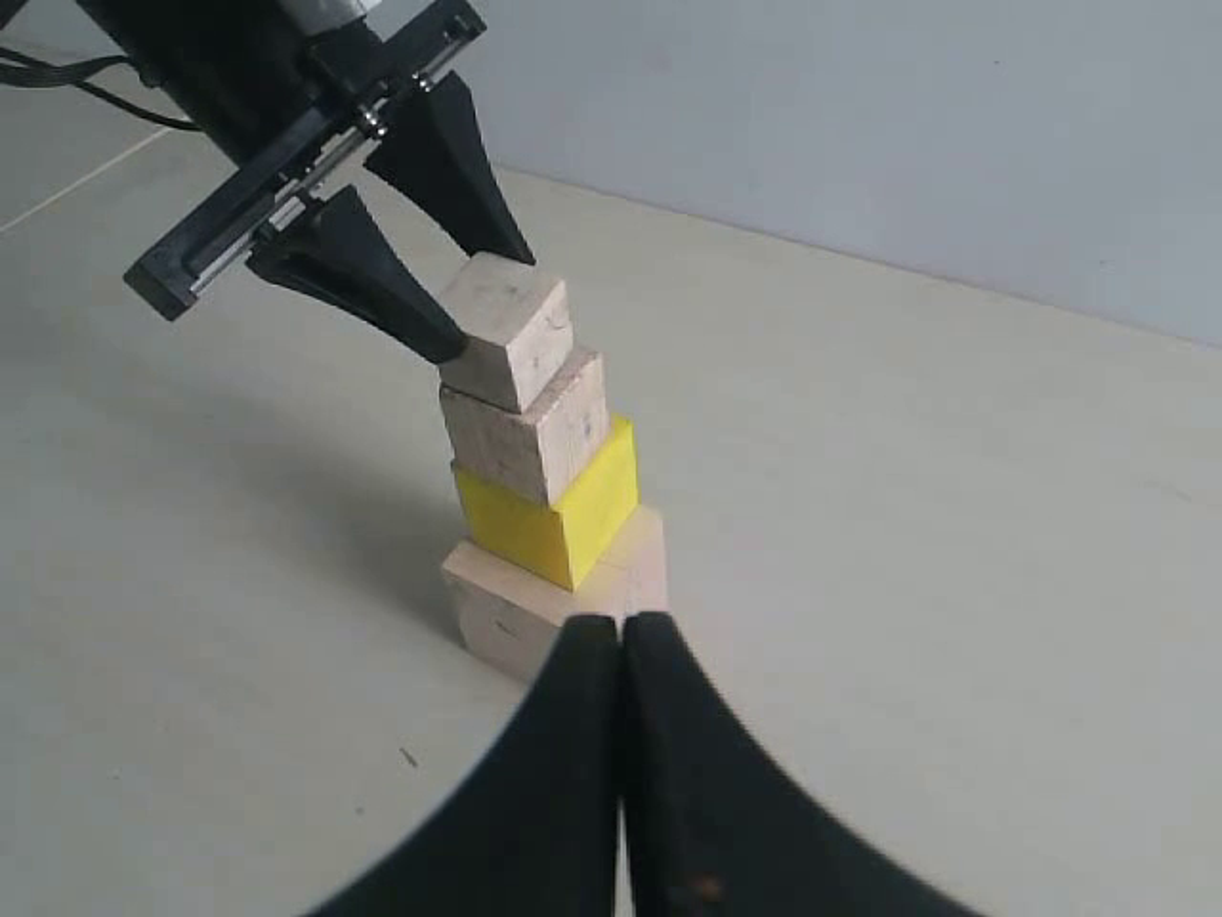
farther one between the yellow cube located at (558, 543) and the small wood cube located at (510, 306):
the yellow cube
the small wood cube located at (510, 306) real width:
2.0 inches
